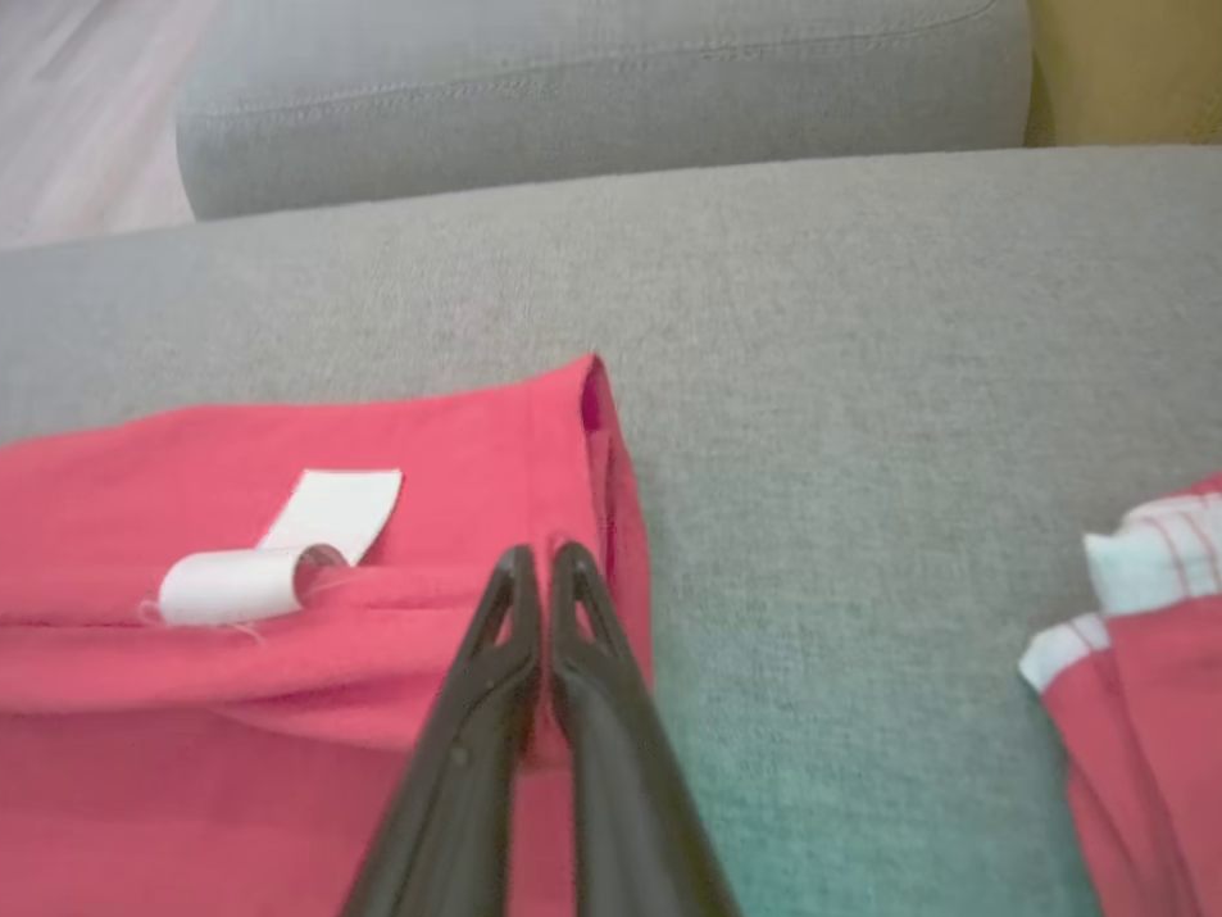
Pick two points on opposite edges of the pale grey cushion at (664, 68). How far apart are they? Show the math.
Physical size: about 51.0 cm
Edges: (179, 112), (1027, 36)
Size in the image = sqrt((1027 - 179)^2 + (112 - 36)^2) = 851 px
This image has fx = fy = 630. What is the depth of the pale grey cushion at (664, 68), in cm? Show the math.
Depth = focal length * physical size / size in the image = 630 * 51.0 / 851 = 37.8 cm
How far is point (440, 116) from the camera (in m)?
0.369
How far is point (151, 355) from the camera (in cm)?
22.7
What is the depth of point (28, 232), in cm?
100.6
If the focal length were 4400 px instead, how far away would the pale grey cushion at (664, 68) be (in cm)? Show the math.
Depth = focal length * physical size / size in the image = 4400 * 51.0 / 851 = 263.7 cm
